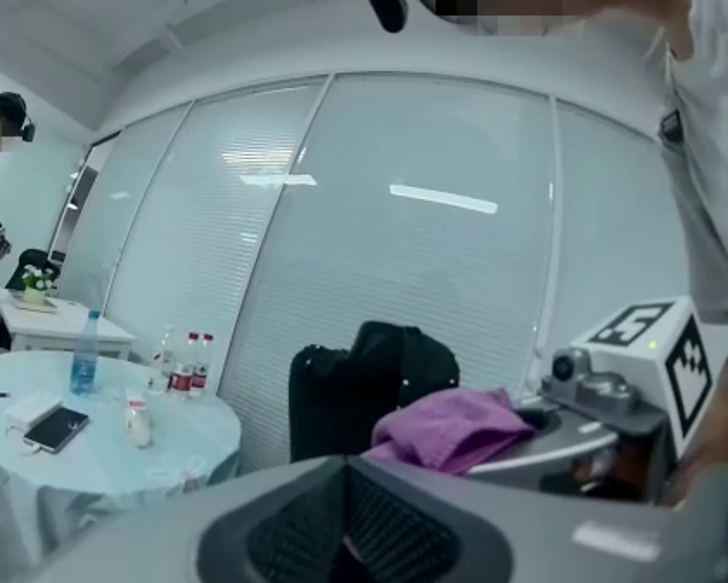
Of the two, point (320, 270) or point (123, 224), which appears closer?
point (320, 270)

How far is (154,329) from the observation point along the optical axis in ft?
3.668

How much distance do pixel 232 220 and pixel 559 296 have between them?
142.0cm

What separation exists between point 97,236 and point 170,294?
1.239m

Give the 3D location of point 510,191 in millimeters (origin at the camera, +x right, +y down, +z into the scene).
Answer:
(582, -406, 971)

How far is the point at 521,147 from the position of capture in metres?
1.010

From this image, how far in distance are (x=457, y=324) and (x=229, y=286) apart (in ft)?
3.139

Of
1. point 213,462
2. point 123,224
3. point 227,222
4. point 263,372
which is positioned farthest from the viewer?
point 123,224

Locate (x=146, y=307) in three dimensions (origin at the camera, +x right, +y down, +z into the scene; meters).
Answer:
(-1.207, 0.052, 1.169)

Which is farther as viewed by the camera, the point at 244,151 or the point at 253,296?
the point at 244,151

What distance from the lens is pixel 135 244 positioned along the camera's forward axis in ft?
4.309

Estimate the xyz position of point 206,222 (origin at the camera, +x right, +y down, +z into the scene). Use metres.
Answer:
(-0.803, -0.382, 1.211)

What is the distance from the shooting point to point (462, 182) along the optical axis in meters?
1.014

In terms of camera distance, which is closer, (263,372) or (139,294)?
(263,372)

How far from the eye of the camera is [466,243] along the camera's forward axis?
95.2cm

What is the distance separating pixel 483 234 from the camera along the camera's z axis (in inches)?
37.34

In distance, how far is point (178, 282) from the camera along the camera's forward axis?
1153mm

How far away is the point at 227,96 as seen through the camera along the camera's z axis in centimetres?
149.3

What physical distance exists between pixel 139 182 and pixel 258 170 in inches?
45.17

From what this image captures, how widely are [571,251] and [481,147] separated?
55.4cm

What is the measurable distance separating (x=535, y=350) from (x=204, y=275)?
1.415m

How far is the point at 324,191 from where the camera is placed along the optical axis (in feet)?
3.652

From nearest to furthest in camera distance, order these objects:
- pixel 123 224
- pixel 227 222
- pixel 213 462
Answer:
pixel 213 462 → pixel 227 222 → pixel 123 224
